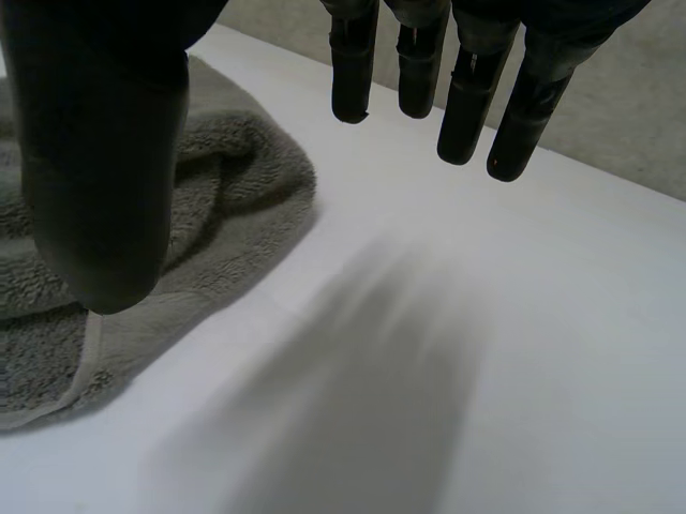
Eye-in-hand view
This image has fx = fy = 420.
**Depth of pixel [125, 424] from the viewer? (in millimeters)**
That's 164 millimeters.

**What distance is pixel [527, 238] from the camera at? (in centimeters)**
Its depth is about 36.9 centimeters.

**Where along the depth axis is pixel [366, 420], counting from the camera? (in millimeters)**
Its depth is about 186 millimeters.

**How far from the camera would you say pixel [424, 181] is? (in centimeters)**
I'd estimate 42.1 centimeters.

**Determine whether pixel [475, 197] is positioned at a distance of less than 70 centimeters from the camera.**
yes

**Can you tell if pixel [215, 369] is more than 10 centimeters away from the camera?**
yes

